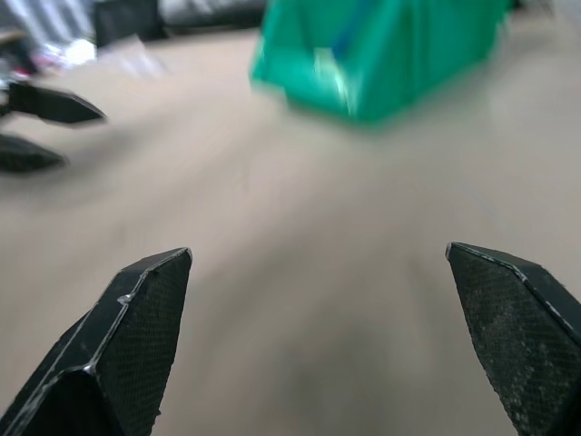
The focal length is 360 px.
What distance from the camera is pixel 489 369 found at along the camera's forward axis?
80 millimetres

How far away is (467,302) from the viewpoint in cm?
9.1

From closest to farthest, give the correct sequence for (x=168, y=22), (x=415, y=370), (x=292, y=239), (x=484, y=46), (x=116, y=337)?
(x=116, y=337)
(x=415, y=370)
(x=292, y=239)
(x=484, y=46)
(x=168, y=22)

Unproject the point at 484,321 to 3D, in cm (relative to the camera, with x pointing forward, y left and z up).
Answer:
(8.3, -4.6, -2.4)

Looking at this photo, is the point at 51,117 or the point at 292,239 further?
the point at 51,117

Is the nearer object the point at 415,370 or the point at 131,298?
the point at 131,298

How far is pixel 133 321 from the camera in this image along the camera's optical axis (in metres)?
0.066

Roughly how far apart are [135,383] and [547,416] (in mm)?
74

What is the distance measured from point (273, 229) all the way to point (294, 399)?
91mm

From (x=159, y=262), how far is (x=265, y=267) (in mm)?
75

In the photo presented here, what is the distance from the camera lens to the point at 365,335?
4.39 inches

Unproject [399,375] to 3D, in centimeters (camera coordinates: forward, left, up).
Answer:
(9.8, -3.1, -4.3)

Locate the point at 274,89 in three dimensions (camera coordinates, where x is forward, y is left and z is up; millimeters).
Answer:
(255, 8, 91)

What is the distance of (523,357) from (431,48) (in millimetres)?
201

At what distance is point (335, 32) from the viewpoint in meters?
0.279

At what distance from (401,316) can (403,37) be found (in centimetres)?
16.0

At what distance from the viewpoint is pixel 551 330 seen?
6.2 centimetres

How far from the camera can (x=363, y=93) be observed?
0.647 ft

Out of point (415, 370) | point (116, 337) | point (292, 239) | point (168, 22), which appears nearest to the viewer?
point (116, 337)

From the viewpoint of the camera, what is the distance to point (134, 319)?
0.219 ft

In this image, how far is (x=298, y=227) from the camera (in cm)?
17.4

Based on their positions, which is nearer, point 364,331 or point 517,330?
point 517,330

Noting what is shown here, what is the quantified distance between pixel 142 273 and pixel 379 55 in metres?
0.174
